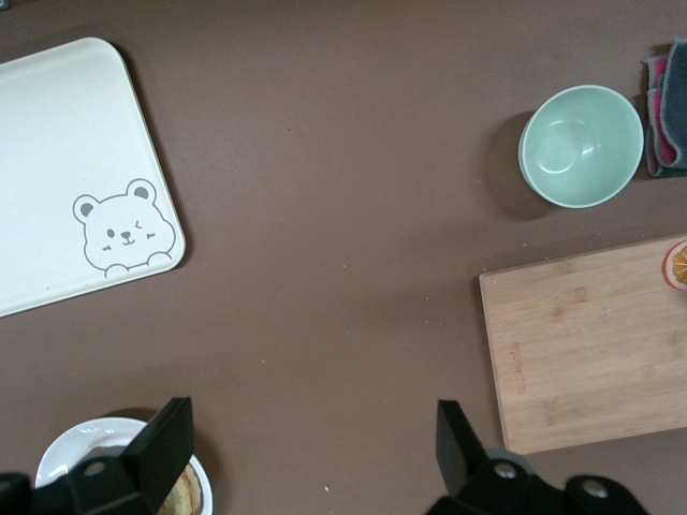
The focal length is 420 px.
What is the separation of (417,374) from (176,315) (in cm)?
30.8

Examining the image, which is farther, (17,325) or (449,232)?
(17,325)

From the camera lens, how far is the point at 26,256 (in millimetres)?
506

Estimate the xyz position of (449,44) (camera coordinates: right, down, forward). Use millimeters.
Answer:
(113, -235, 451)

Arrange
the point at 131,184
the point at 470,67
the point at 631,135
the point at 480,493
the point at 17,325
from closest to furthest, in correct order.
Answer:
the point at 480,493
the point at 631,135
the point at 470,67
the point at 131,184
the point at 17,325

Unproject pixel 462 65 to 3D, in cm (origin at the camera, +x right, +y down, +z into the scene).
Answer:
(12.7, -21.3, 45.4)

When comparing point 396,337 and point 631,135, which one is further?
point 396,337

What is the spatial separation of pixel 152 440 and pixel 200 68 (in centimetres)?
45.0

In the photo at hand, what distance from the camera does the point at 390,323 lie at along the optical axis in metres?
0.508

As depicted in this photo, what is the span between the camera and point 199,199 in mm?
489

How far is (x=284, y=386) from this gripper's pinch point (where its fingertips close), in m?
0.383

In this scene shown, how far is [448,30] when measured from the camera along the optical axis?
44.8cm

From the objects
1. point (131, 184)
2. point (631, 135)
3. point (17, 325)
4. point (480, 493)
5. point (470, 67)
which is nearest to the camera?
point (480, 493)

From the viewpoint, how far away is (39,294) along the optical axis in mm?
513

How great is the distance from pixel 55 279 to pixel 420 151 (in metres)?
0.469

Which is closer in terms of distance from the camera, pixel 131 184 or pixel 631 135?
pixel 631 135

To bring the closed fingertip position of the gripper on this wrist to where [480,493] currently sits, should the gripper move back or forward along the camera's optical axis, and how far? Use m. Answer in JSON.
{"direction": "back", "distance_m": 0.068}

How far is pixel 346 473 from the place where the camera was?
1.788ft

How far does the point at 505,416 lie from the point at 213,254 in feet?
1.346

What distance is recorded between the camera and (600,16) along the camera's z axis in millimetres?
441

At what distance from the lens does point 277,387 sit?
527 mm

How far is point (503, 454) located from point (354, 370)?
20.6 centimetres

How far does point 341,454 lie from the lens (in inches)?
21.28

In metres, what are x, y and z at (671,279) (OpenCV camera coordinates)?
(0.371, 0.023, 0.469)

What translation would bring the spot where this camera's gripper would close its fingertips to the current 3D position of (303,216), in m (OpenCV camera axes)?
(-0.040, -0.111, 0.325)

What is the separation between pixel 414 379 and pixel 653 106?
0.404 m

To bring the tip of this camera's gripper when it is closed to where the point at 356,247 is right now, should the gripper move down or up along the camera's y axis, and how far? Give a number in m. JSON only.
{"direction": "up", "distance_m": 0.074}
